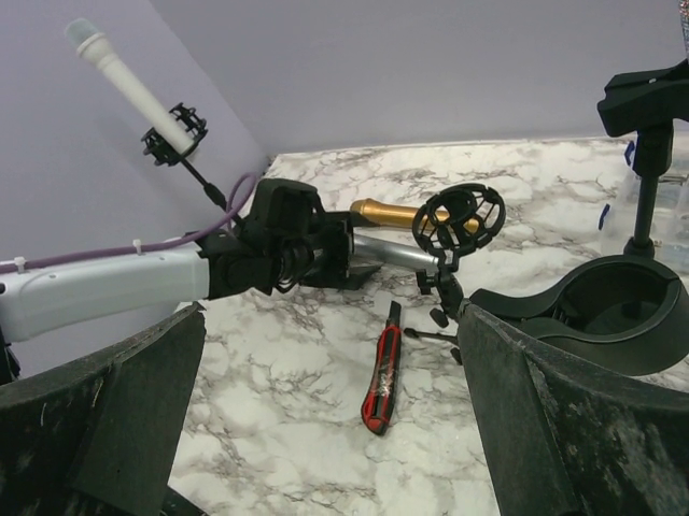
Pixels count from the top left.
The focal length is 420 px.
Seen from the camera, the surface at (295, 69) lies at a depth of 31.9 inches.
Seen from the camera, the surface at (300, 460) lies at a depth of 21.8 inches.
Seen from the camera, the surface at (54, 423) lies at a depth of 2.9 inches.
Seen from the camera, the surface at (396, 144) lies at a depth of 34.1 inches.
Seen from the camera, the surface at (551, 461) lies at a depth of 3.3 inches.
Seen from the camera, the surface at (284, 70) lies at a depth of 32.4 inches.
